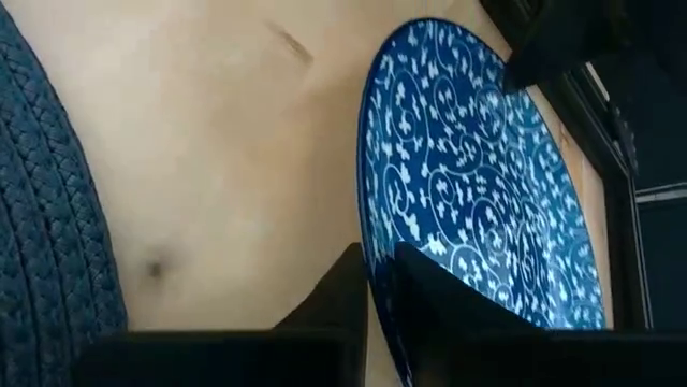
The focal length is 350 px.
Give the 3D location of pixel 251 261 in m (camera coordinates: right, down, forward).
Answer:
(-0.024, 0.017, 0.087)

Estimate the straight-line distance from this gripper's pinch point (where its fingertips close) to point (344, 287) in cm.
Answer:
3.9

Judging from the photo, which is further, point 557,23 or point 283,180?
point 557,23

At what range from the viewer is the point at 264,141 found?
9.5 centimetres

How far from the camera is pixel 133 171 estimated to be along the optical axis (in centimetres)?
7.4

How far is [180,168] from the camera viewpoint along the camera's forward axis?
0.080m

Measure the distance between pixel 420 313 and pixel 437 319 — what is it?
0.40 inches

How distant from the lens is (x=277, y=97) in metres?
0.101

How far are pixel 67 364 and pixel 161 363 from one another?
4.6cm

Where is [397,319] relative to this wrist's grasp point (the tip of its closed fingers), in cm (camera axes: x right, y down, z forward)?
(0.3, 1.3, -2.2)

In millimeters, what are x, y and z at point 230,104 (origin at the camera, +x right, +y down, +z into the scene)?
(-31, -24, 91)

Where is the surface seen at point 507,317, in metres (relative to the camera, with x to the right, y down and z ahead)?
(0.028, 0.021, 0.061)

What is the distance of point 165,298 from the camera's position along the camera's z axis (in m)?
0.074

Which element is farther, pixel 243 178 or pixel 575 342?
pixel 243 178

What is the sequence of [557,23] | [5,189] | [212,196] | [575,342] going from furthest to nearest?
[557,23] → [212,196] → [5,189] → [575,342]

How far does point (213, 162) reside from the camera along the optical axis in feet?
0.278

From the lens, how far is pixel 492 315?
0.061m

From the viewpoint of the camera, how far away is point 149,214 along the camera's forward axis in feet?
0.244

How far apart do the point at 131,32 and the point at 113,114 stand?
21 mm

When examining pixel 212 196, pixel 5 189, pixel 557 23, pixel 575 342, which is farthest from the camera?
pixel 557 23

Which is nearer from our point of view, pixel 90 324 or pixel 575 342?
pixel 575 342

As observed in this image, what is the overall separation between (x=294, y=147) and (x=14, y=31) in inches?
2.48

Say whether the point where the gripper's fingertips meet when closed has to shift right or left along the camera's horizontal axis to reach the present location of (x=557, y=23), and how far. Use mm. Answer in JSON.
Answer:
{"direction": "right", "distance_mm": 98}

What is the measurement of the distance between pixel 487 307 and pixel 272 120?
7.2cm

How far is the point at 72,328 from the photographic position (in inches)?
2.49
